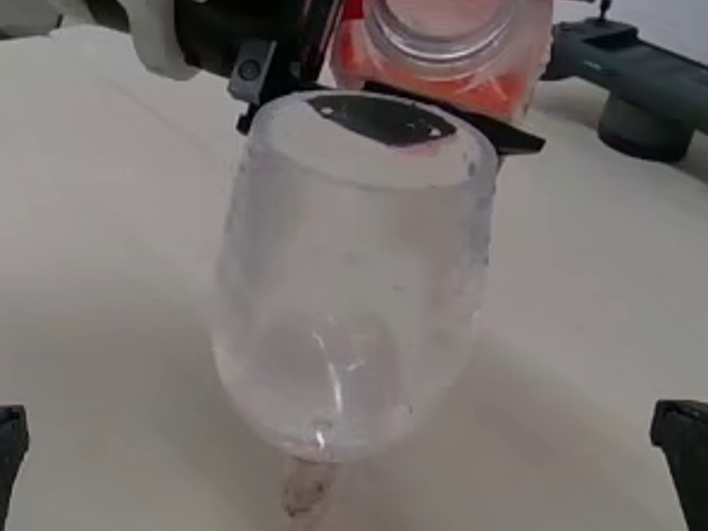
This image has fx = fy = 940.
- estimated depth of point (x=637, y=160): 0.684 m
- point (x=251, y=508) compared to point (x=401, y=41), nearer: Point (x=401, y=41)
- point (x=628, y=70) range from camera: 0.678 m
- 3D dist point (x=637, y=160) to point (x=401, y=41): 0.470 m
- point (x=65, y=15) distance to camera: 0.279 m
